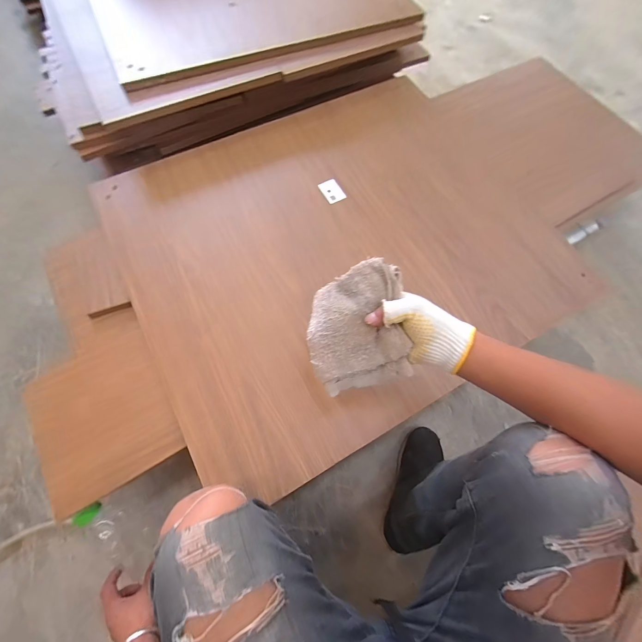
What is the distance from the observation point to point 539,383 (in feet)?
1.100

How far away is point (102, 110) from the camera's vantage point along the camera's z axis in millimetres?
629

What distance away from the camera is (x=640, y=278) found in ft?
3.094

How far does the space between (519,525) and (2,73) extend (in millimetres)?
1878

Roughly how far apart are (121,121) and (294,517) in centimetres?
92.3

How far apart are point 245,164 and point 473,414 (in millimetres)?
814

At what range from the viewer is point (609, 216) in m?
0.960

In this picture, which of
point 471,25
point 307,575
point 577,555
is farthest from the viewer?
point 471,25

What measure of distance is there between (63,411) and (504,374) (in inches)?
27.04

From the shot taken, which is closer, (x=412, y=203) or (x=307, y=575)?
(x=307, y=575)

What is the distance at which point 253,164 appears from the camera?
2.288 feet

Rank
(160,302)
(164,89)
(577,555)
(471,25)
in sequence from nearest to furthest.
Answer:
(577,555)
(160,302)
(164,89)
(471,25)

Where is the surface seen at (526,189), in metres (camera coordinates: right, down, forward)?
(0.476, -0.306, 0.704)

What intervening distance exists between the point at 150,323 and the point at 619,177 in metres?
1.169

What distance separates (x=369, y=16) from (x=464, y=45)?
0.815 metres

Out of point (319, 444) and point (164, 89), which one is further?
point (164, 89)

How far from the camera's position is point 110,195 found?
25.78 inches

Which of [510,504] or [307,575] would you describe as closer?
[510,504]

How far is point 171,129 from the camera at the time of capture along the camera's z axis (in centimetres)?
73.3

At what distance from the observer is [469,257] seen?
63.6cm

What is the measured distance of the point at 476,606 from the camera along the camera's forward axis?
33.7 cm

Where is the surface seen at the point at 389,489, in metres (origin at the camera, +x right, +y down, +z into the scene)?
(0.153, 0.379, 0.681)

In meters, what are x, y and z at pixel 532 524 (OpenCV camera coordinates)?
(0.210, 0.203, 0.302)
